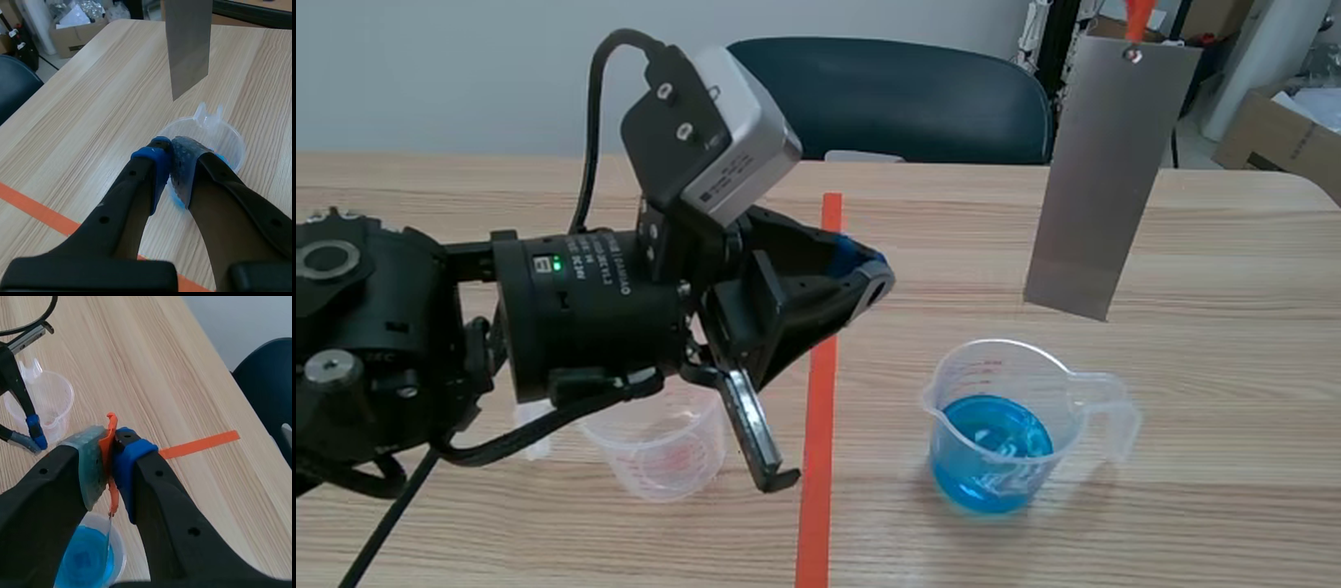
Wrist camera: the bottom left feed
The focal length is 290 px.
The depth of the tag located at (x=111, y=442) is twelve centimetres.
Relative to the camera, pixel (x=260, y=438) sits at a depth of fifty-four centimetres.
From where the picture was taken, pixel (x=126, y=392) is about fifty-three centimetres away.
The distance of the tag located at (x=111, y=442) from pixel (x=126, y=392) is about forty-two centimetres.
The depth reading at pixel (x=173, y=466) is forty-eight centimetres.
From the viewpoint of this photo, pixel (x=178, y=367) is fifty-eight centimetres away.
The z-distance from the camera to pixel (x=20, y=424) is forty-seven centimetres.
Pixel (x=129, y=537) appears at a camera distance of forty-two centimetres.
